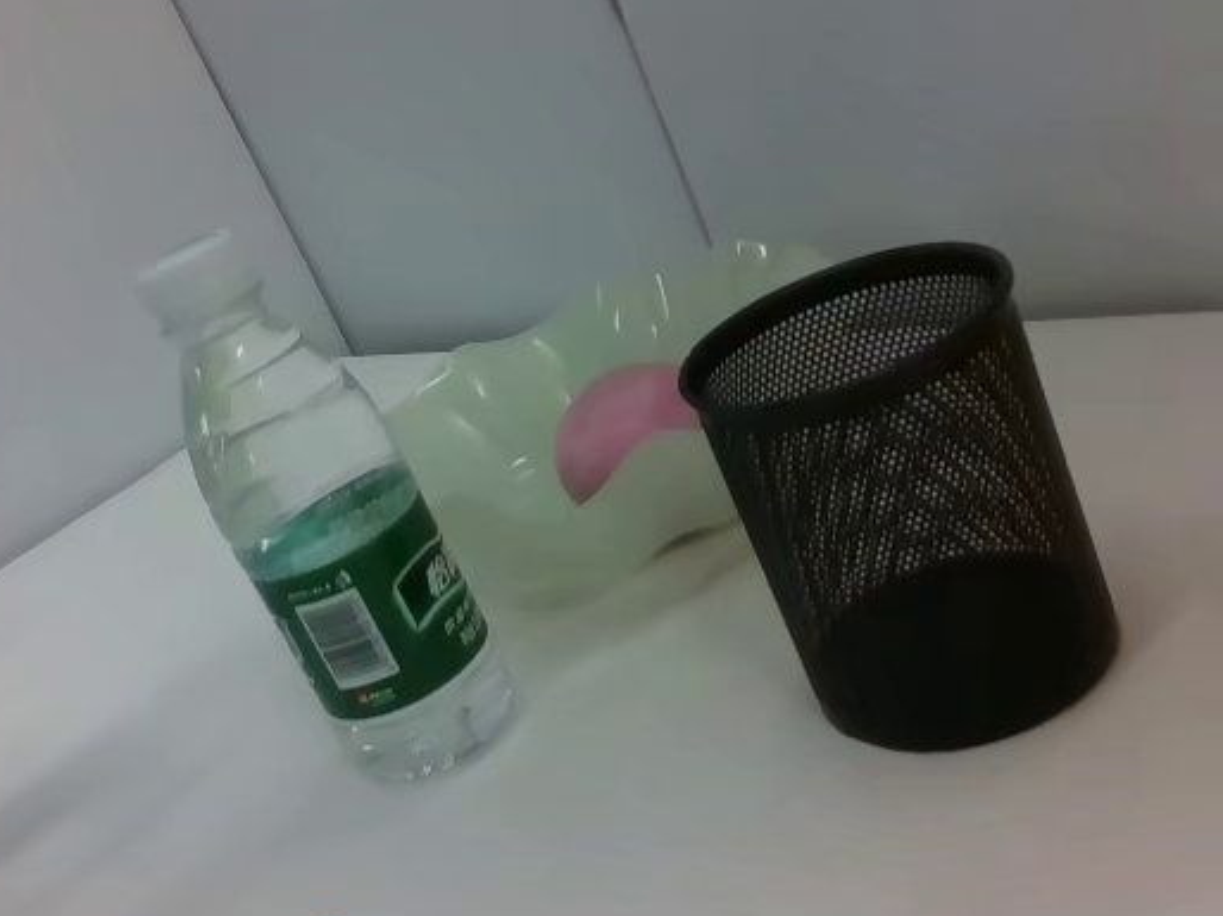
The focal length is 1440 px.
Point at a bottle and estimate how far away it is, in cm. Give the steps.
Position in the image: (339, 555)
Opposite edges: (178, 253), (461, 762)
Size in the image = √((461 - 178)² + (762 - 253)²) = 582 px
Physical size ≈ 17.8 cm
Distance = focal length × physical size / size in the image = 1440 × 17.8 / 582 = 44.0 cm
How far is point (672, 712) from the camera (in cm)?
43.0
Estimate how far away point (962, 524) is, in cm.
34.0
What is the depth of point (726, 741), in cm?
40.6
